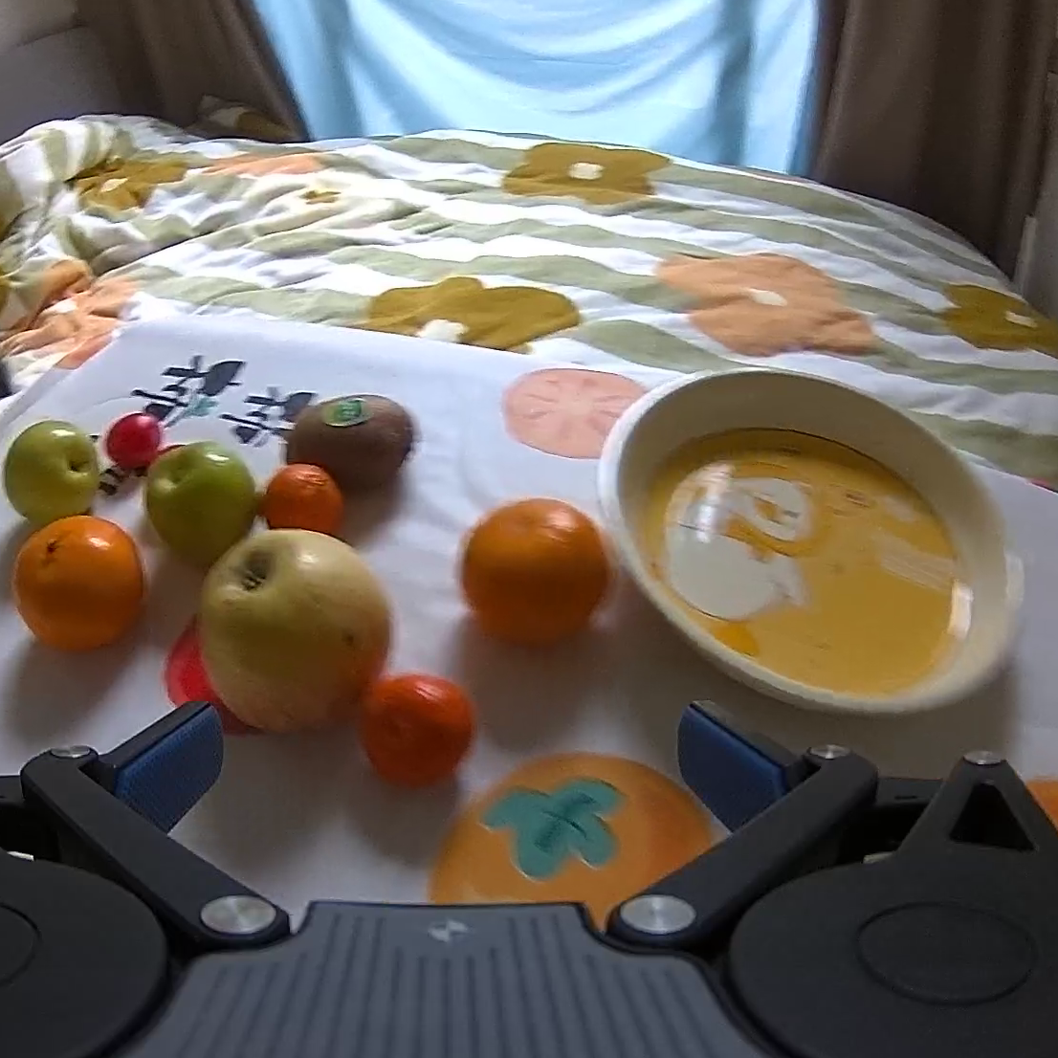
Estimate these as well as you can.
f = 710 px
Query: Going by the photo, to move the bowl at 698,407 to where the orange at 533,562 is, would you go right or left?
Result: left
Query: To get the kiwi to the horizontal middle of the wrist-camera image, which way does it need to be moved sideways?
Result: right
Query: Is a gripper opening of 4.9 inches wide enough to fit around the orange at 533,562?
Result: yep
